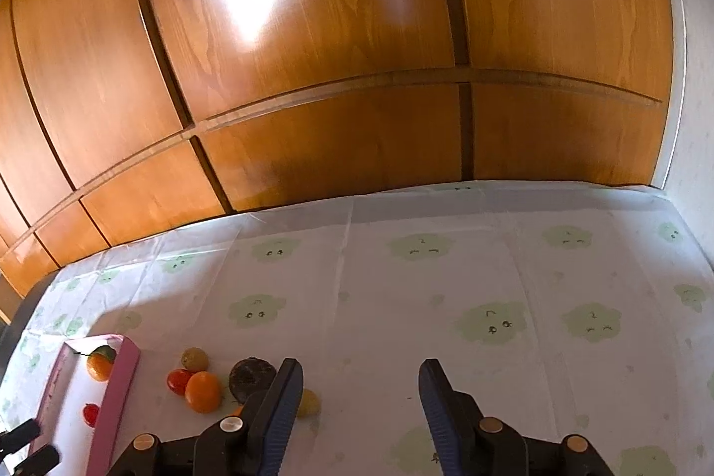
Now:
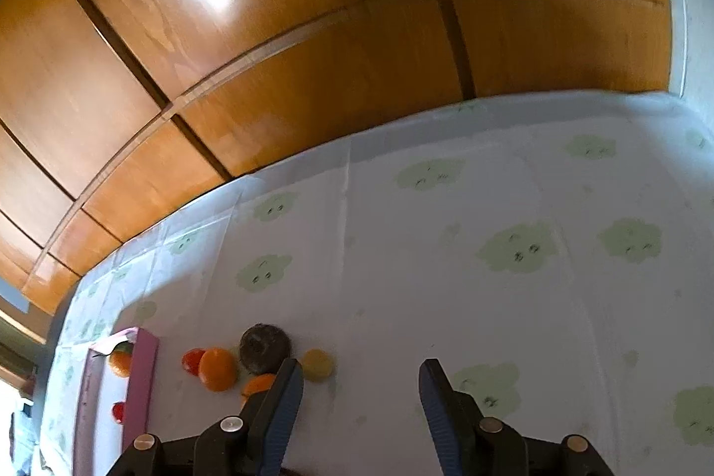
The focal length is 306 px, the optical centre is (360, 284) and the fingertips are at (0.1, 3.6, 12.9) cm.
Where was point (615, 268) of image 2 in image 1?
[576, 346]
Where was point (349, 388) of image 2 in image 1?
[331, 428]
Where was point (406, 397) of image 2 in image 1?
[384, 440]
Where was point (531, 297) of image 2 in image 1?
[499, 366]
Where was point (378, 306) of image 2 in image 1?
[364, 358]
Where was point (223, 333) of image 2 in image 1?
[210, 359]
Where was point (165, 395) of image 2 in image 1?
[142, 407]
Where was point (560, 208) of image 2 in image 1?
[533, 291]
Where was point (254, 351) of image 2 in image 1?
[244, 381]
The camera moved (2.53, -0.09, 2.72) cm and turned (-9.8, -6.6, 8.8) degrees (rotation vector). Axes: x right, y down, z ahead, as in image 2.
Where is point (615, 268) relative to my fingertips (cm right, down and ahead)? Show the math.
Same point in image 1: (576, 346)
Lens distortion: too large to triangulate
Depth by eye ≈ 17.1 cm
Right of the camera ≈ 19.2 cm
Down from the camera ≈ -1.2 cm
From the fingertips = (right, down, depth) - fingertips = (19.2, -1.2, 17.1) - (0.1, 3.6, 12.9) = (19.1, -4.8, 4.2) cm
Between the fingers? no
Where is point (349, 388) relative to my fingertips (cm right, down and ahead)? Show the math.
Same point in image 1: (331, 428)
Lens distortion: small
Corrected for the turn = (331, 428) rotated by (9.8, 6.6, -8.8) degrees = (384, 368)
Disparity in x = 384 - 349 = 35 px
Pixels from centre = 384 - 360 = 24 px
Depth = (focal length · move right - pixels from centre · move ahead) / disparity = (306 · 2.53 - 24 · 2.72) / 35 = (774.18 - 65.28) / 35 = 708.9 / 35 = 20.3 cm
Right of the camera ≈ -0.8 cm
Down from the camera ≈ 7.2 cm
From the fingertips = (right, down, depth) - fingertips = (-0.8, 7.2, 20.3) - (0.1, 3.6, 12.9) = (-0.9, 3.6, 7.4) cm
Between the fingers? no
